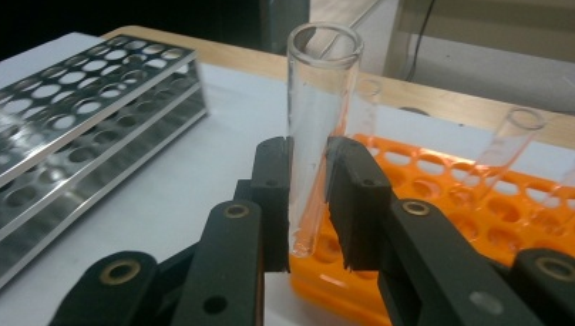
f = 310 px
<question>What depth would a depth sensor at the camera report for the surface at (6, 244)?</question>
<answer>20.3 centimetres</answer>
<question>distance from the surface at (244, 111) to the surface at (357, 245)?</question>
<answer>28.2 centimetres</answer>
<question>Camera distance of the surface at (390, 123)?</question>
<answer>32.6 centimetres</answer>
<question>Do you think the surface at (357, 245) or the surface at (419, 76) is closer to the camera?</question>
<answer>the surface at (357, 245)</answer>
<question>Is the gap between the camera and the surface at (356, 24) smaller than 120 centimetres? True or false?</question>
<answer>false</answer>
